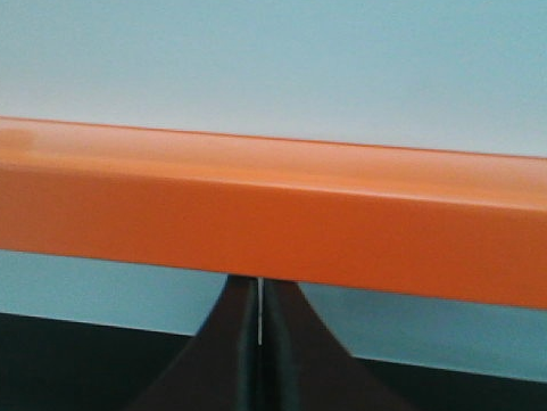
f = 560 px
**Question:** What is the distance that the fingertips are from the orange bar? [metres] Tell me briefly.
**Answer:** Distance from the fingertips to the orange bar: 0.045 m.

